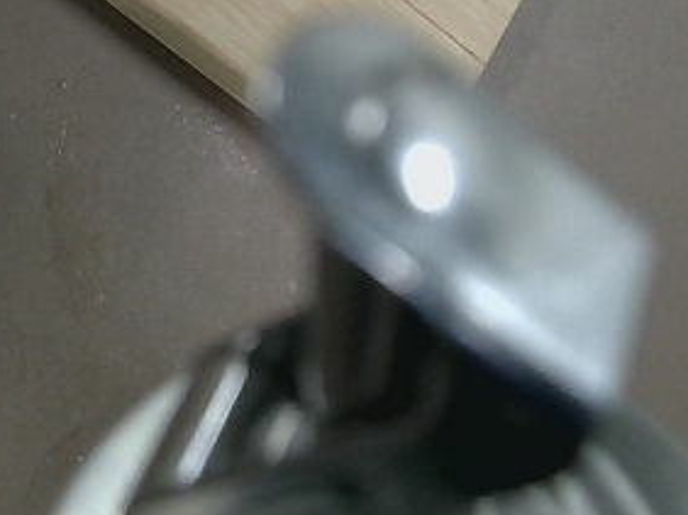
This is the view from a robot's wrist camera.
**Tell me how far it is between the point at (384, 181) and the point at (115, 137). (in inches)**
6.9 inches

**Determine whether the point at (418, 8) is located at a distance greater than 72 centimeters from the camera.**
No

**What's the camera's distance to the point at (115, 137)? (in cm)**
35.5 centimeters

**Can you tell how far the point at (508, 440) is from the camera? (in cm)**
17.0 centimeters

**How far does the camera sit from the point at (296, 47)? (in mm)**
347 millimeters

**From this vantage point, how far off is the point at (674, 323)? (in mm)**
447 millimeters

